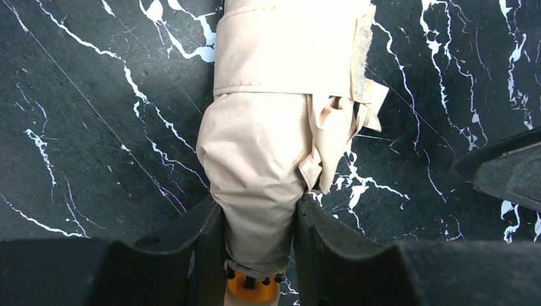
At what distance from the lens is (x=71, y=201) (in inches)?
5.21

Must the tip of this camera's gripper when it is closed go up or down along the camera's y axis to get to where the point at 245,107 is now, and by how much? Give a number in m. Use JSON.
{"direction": "up", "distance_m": 0.036}

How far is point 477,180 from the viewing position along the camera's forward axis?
0.124 meters

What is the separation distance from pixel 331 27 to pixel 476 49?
15.2cm

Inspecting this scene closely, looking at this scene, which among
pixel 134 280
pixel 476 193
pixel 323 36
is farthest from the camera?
pixel 476 193

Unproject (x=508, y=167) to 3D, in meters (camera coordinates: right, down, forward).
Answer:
(0.106, 0.005, 0.118)

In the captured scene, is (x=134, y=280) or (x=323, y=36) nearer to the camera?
(x=134, y=280)

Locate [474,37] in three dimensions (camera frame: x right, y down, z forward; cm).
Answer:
(14.5, -8.2, 18.8)

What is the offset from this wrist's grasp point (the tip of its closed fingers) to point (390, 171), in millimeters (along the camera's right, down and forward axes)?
(89, -6, 41)

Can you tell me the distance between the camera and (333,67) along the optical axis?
108 millimetres

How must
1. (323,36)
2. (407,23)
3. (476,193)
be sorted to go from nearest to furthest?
1. (323,36)
2. (407,23)
3. (476,193)

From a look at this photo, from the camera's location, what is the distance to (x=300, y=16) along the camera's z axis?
0.335 feet

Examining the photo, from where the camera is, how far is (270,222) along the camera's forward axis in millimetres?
115

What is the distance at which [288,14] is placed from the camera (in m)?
0.102

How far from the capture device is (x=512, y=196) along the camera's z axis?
0.388 feet

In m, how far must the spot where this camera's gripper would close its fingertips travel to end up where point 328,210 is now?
0.058

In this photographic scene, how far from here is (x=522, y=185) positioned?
0.383ft

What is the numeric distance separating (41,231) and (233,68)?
0.121m

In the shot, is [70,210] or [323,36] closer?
[323,36]

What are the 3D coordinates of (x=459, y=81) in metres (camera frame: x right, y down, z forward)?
(0.137, -0.052, 0.193)

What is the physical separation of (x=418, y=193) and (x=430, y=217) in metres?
0.027

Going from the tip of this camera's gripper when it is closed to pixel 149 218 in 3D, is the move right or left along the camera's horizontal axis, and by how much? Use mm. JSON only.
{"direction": "left", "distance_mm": 59}

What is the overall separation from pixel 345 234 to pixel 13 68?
0.482 feet

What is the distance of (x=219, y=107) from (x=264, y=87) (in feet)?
0.065

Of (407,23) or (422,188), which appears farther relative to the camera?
(422,188)

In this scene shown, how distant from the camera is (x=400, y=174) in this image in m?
0.194
